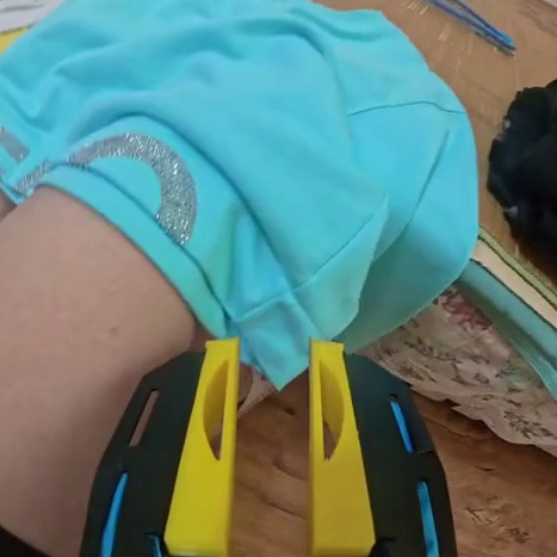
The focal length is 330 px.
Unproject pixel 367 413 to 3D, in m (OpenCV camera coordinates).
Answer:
(0.024, 0.034, 0.081)

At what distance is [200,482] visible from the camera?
0.203 ft

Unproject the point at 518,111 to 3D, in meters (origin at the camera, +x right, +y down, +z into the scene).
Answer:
(0.259, -0.194, 0.295)

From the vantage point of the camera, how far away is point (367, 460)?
2.69 inches

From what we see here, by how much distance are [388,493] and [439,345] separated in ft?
1.14

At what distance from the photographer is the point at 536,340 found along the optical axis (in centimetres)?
26.9

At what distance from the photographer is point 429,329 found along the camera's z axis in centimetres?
35.6

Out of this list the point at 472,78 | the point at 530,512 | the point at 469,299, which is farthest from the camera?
the point at 530,512

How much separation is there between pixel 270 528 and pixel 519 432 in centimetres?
56.3

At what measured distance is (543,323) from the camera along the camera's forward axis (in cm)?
26.1

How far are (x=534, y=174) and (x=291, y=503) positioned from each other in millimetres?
752

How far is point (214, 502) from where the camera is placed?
58mm

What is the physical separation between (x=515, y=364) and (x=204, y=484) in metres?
0.37

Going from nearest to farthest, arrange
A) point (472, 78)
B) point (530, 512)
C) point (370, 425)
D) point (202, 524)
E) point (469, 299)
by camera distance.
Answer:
point (202, 524) < point (370, 425) < point (469, 299) < point (472, 78) < point (530, 512)

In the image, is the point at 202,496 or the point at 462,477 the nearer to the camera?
the point at 202,496

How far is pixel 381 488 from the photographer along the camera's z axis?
0.202 ft

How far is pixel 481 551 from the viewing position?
0.60 meters

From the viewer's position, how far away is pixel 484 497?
0.67 meters

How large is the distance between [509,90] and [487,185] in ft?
0.97

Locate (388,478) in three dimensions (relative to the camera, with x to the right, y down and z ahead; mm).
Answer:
(25, 44, 64)

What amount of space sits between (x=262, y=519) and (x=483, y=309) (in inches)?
25.87

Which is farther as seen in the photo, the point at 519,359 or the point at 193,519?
the point at 519,359

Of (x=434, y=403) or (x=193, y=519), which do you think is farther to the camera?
(x=434, y=403)
